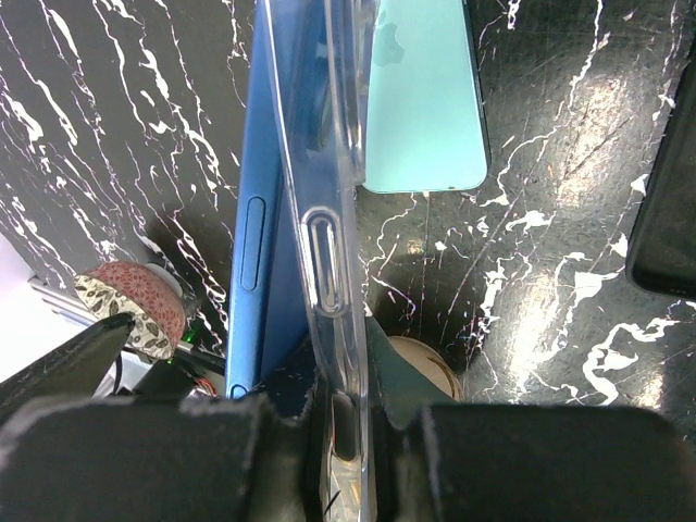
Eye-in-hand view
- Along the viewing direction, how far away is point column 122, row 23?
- Roughly 24.3 cm.
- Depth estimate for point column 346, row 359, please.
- Roughly 8.0 cm.
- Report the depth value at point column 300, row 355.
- Roughly 10.2 cm.
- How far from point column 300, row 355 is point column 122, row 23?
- Roughly 24.6 cm.
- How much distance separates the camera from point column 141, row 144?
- Roughly 31.0 cm.
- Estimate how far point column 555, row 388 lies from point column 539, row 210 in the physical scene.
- Roughly 14.7 cm.
